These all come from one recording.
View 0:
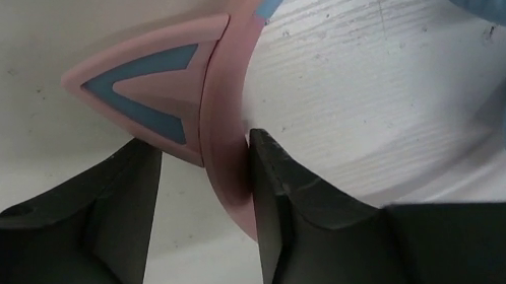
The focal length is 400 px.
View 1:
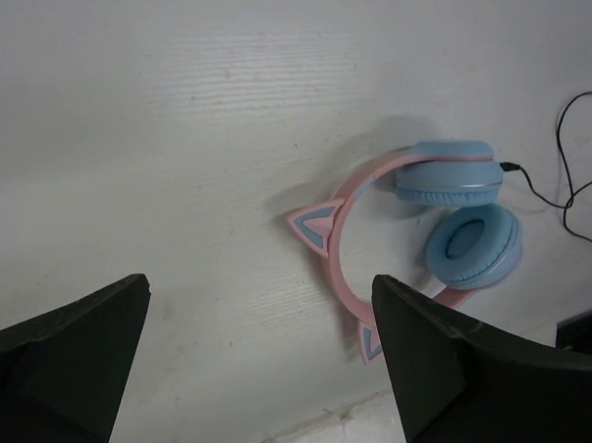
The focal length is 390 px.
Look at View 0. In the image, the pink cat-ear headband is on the left.
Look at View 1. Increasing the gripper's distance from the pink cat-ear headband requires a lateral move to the left.
